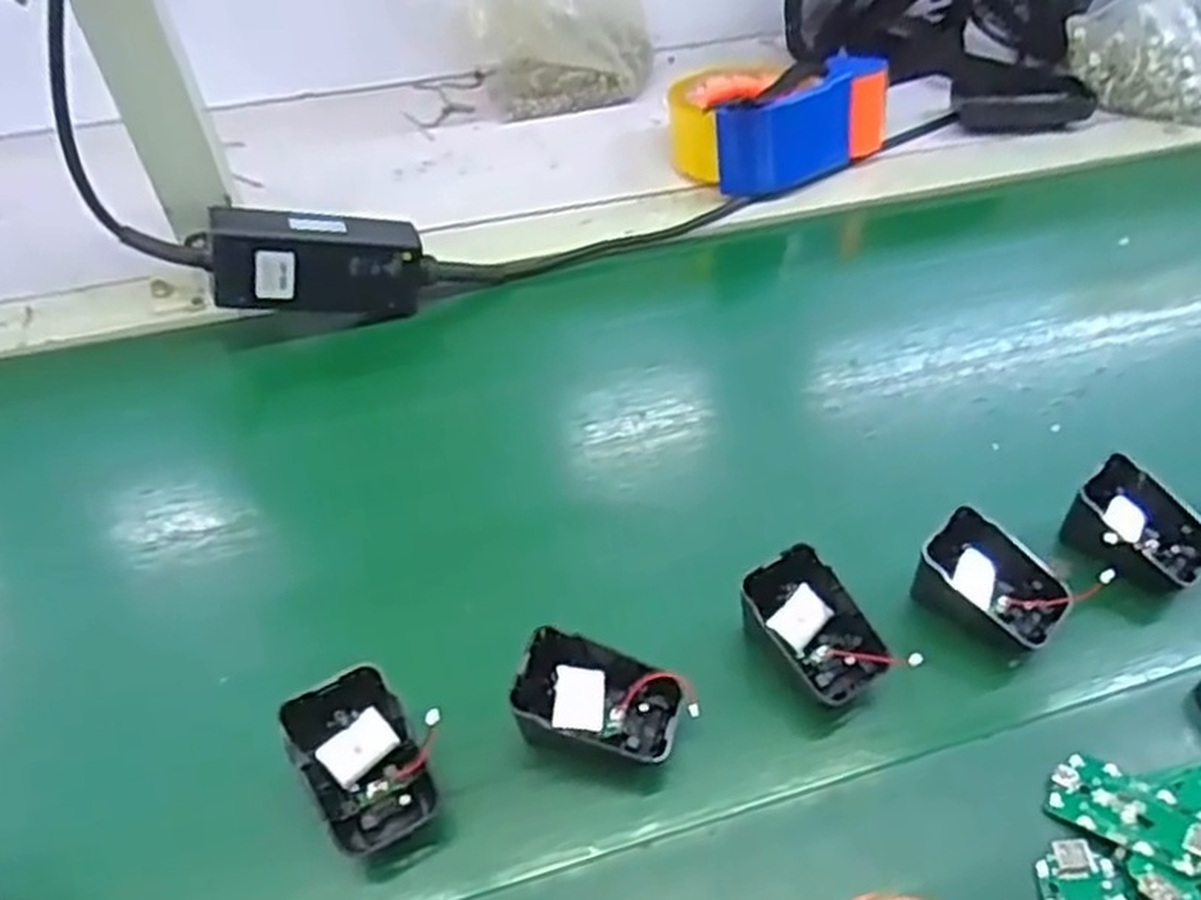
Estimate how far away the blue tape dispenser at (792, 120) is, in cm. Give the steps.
Endpoints: (672, 143), (886, 114)
True size ~ 15.9 cm
Apparent size = sqrt((886 - 672)**2 + (143 - 114)**2) = 216 px
Focal length ~ 950 px
Distance = focal length * true size / apparent size = 950 * 15.9 / 216 = 69.9 cm
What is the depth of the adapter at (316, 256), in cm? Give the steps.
Endpoints: (210, 256), (423, 270)
True size ~ 12.6 cm
Apparent size = sqrt((423 - 210)**2 + (270 - 256)**2) = 213 px
Distance = focal length * true size / apparent size = 950 * 12.6 / 213 = 56.2 cm
